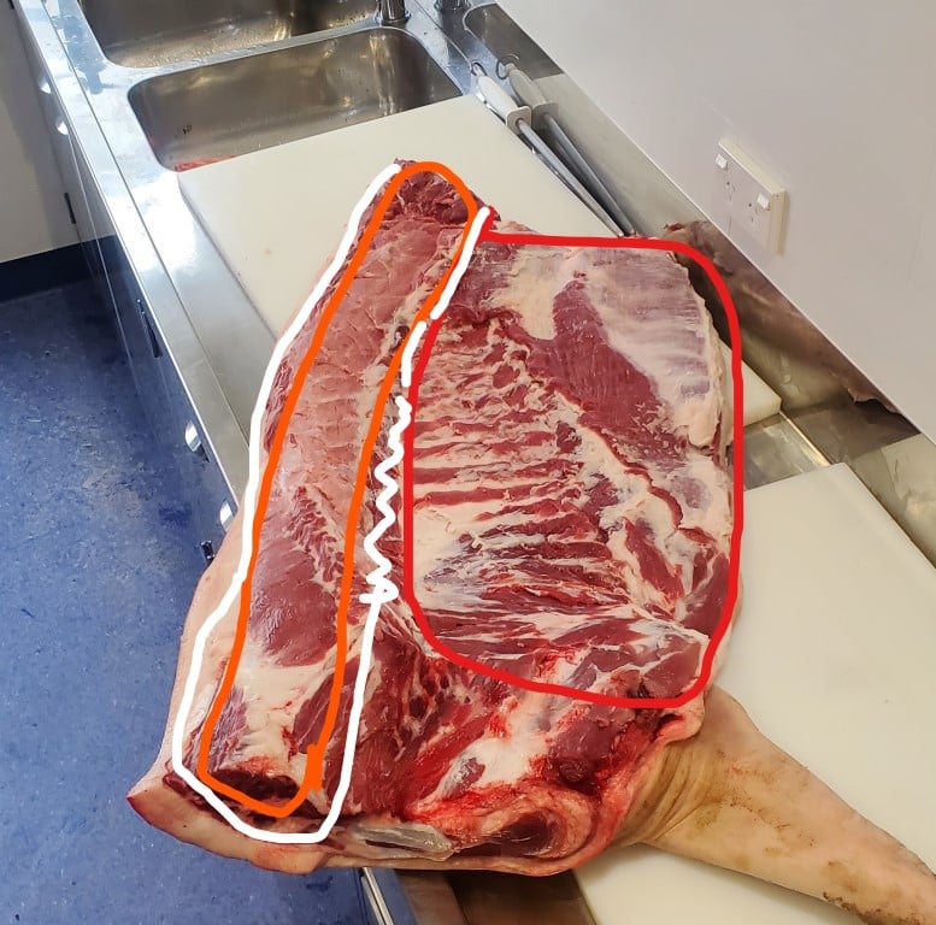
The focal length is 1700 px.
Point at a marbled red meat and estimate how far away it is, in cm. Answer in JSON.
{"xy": [492, 559], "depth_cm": 139.1}
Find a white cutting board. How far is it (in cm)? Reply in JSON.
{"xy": [337, 169], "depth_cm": 188.2}
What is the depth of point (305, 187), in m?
1.858
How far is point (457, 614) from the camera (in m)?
1.338
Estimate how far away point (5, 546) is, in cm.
246.5
